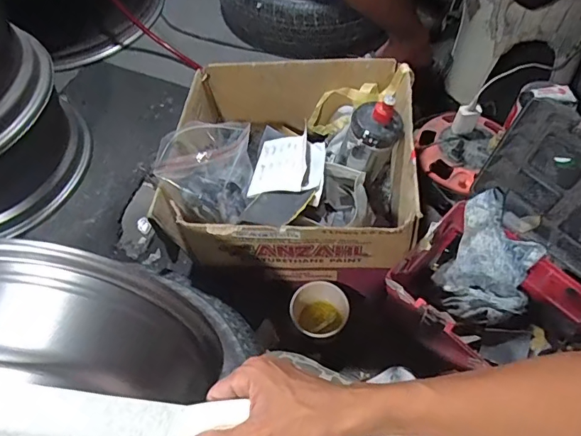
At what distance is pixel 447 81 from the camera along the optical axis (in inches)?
41.84

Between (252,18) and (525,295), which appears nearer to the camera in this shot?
(525,295)

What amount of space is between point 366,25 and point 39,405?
0.976 metres

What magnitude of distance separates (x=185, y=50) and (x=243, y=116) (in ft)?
1.446

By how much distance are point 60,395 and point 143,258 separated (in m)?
0.548

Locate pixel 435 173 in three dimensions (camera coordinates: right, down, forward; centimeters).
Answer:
(27.4, -8.4, 88.6)

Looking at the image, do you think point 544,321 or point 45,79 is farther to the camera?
point 45,79

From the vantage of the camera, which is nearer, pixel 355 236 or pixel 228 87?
pixel 355 236

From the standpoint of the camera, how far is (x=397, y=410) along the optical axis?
1.198 ft

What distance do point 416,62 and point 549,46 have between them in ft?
0.861

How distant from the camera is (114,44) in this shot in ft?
3.850

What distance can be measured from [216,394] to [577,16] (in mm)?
1043

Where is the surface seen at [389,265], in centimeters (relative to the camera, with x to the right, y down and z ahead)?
(15.7, 7.5, 74.3)

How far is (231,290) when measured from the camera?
2.747 feet

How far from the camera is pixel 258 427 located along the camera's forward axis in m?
0.364

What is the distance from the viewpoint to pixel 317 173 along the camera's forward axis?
746mm

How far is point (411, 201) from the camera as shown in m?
0.670

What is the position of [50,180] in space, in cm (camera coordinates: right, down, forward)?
(-50.8, -7.9, 99.1)

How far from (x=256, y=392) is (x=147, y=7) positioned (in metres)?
1.157

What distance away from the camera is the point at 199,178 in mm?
705

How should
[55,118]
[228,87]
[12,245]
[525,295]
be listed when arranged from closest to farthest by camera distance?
[12,245]
[525,295]
[228,87]
[55,118]

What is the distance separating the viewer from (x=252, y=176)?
2.543ft

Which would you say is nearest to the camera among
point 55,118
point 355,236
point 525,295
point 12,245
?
point 12,245
